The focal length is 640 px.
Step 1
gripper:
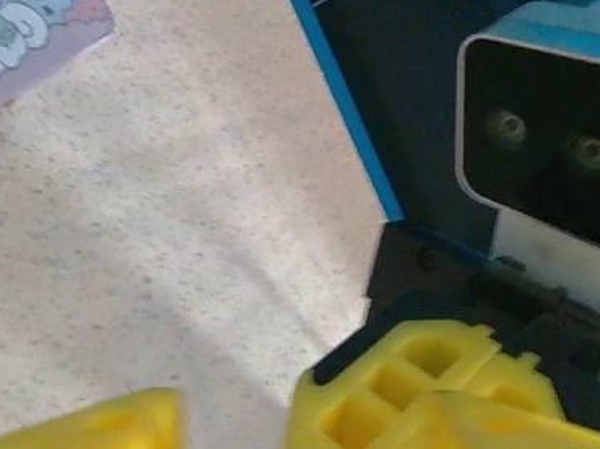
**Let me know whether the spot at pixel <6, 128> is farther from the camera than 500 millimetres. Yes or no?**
No.

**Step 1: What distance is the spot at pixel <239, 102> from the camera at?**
~505 millimetres.

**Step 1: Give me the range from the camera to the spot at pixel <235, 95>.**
~503 millimetres.

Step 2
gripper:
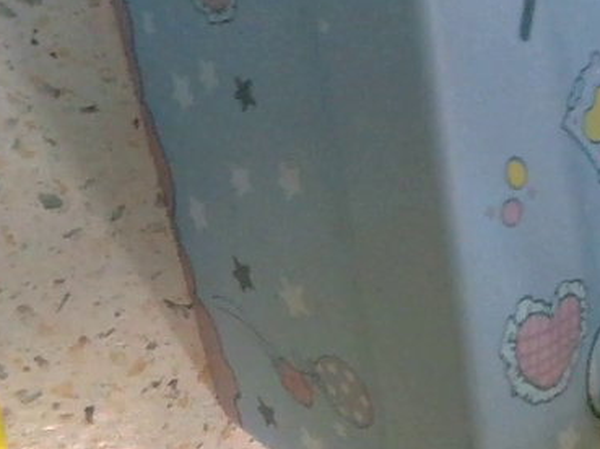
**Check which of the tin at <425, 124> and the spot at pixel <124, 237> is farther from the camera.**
The spot at pixel <124, 237>.

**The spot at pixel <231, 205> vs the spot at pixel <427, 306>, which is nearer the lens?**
The spot at pixel <427, 306>.

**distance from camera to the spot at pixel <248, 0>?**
~78 millimetres.

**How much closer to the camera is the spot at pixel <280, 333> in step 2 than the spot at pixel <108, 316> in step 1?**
232 millimetres.

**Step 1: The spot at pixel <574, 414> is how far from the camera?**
~119 millimetres.

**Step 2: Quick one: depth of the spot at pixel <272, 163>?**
~88 millimetres.

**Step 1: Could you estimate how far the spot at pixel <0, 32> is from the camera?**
~241 millimetres.

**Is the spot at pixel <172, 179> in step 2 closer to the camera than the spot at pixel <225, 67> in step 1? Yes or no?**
Yes.

